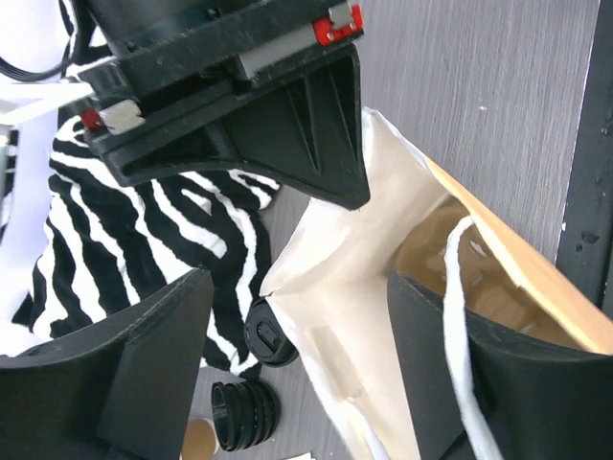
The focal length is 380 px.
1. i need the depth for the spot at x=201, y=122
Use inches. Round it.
5 inches.
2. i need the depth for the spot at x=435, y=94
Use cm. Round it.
48 centimetres.
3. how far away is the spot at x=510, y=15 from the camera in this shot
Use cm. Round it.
43 centimetres.
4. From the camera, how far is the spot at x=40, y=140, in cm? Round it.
60 centimetres.
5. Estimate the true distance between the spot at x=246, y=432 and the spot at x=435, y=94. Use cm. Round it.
51 centimetres.
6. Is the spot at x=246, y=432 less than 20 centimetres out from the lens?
No.
